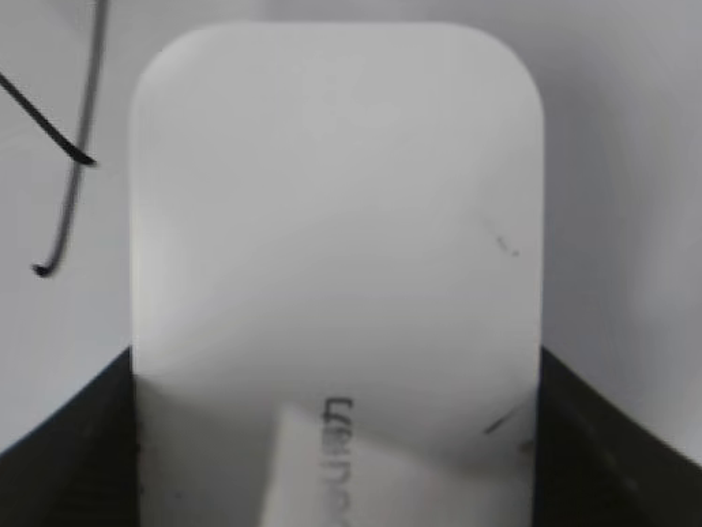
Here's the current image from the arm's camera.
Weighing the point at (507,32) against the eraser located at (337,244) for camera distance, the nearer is the eraser located at (337,244).
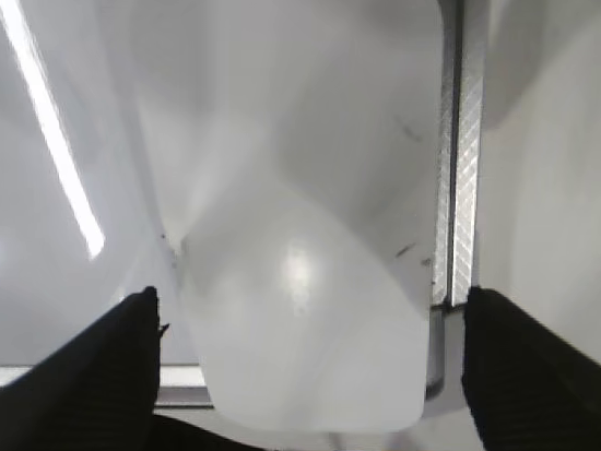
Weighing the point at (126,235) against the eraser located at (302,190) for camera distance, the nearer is the eraser located at (302,190).
